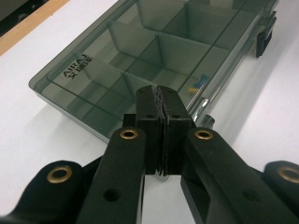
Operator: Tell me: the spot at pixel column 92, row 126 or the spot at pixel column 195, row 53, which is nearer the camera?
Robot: It looks like the spot at pixel column 92, row 126 is nearer.
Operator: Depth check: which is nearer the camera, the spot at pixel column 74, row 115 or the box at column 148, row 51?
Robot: The spot at pixel column 74, row 115 is nearer.
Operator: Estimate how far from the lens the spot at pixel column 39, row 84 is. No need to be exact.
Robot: Approximately 168 mm.
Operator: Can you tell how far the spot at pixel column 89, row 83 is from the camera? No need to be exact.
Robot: That's 160 mm.
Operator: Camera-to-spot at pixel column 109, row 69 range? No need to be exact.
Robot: The spot at pixel column 109, row 69 sits about 161 mm away.
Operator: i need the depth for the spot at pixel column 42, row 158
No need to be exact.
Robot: It's roughly 178 mm from the lens.
